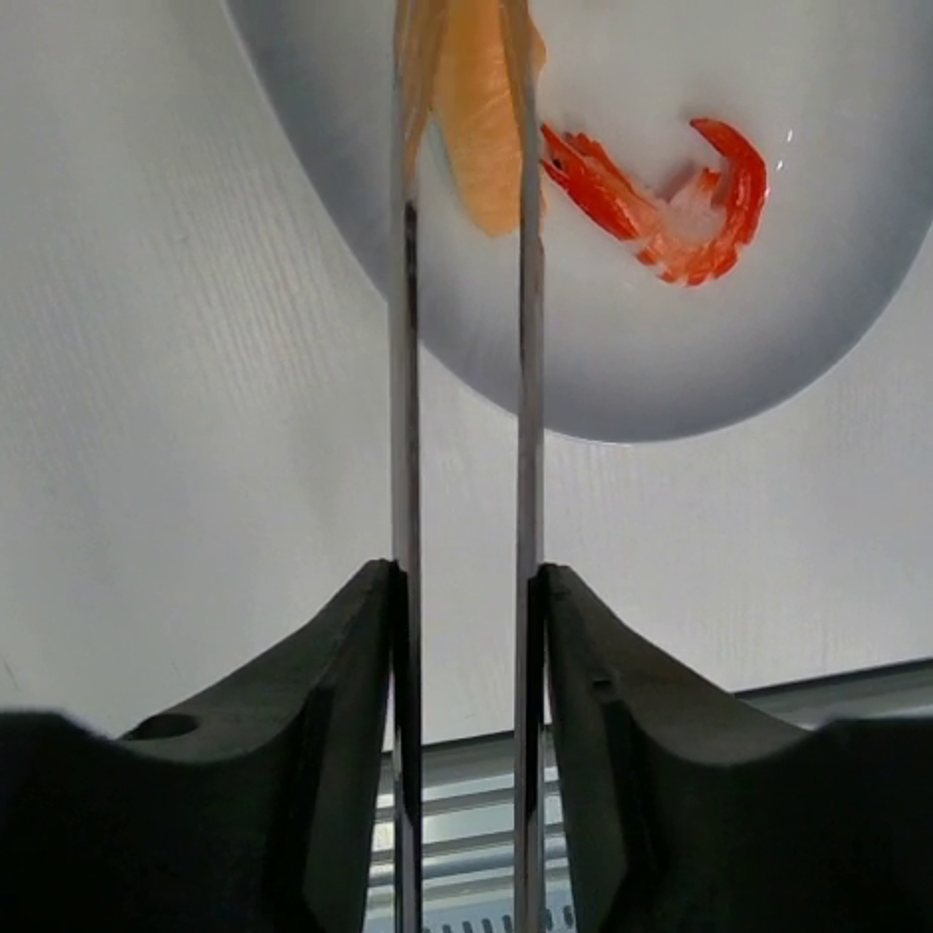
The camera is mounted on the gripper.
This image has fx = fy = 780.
**To protect a centred gripper from the orange-red shrimp, on which side should a bumper pad go, left or right?**
Right.

**Suppose a fan blew on the orange-red shrimp from the side that faces the centre of the picture. Which way would it get pushed, left or right?**
Right.

**Suppose the image is cut down the middle and the two halves trade places. Would the part of the white plate at x=848, y=90 then sit in the left-hand half?**
Yes.

